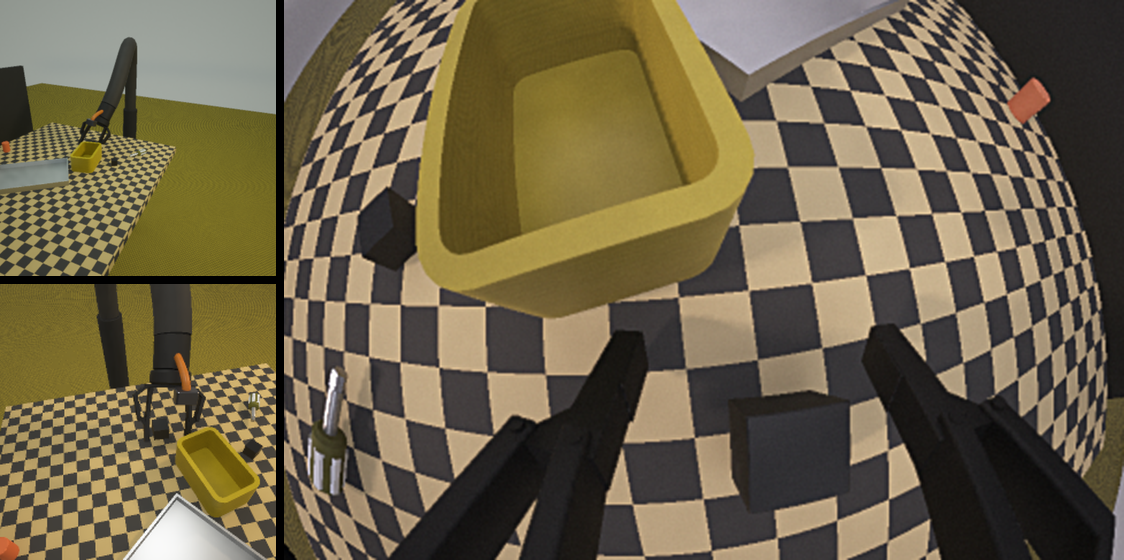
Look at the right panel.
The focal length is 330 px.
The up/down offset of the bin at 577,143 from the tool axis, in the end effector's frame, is 6 cm up.
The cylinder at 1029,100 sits 31 cm from the gripper's fingertips.
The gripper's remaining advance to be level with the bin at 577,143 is 5 cm.
